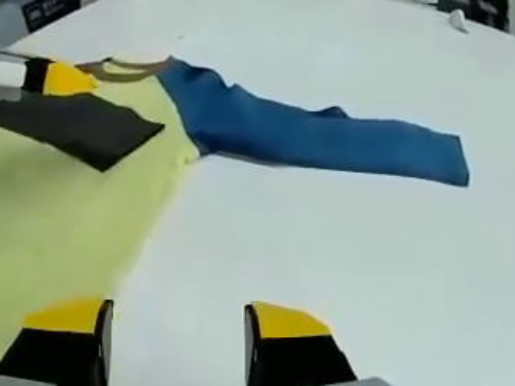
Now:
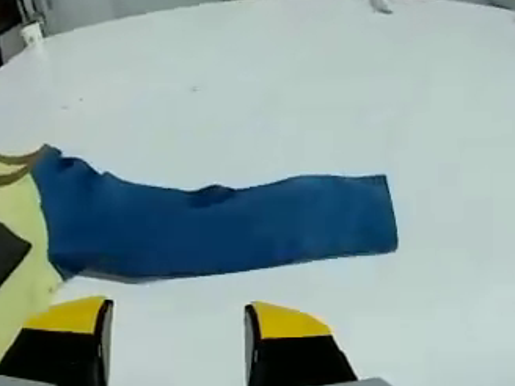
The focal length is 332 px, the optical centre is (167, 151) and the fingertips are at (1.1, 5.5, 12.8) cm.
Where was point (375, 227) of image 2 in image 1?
[452, 167]
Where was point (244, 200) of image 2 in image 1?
[354, 126]
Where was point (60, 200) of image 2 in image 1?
[192, 97]
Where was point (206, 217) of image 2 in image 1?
[324, 131]
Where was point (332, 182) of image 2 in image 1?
[420, 130]
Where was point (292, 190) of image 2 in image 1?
[392, 127]
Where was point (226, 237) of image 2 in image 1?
[343, 146]
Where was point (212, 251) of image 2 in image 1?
[330, 154]
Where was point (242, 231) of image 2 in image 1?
[353, 146]
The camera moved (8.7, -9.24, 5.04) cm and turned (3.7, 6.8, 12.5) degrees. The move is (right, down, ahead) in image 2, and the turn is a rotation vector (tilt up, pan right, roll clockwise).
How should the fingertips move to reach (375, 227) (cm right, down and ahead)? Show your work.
Match in image 1: (452, 167)
Lens distortion: too large to triangulate
Depth: about 23.7 cm
Right of the camera: about 17.7 cm
Down from the camera: about 6.4 cm
From the fingertips = (right, down, depth) - fingertips = (17.7, 6.4, 23.7) - (1.1, 5.5, 12.8) = (16.6, 0.9, 10.9) cm
Between the fingers? no
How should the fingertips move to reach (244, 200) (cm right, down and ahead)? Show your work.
Match in image 1: (354, 126)
Lens distortion: too large to triangulate
Depth: about 29.0 cm
Right of the camera: about 6.9 cm
Down from the camera: about 4.3 cm
From the fingertips = (right, down, depth) - fingertips = (6.9, 4.3, 29.0) - (1.1, 5.5, 12.8) = (5.8, -1.2, 16.2) cm
Between the fingers? no
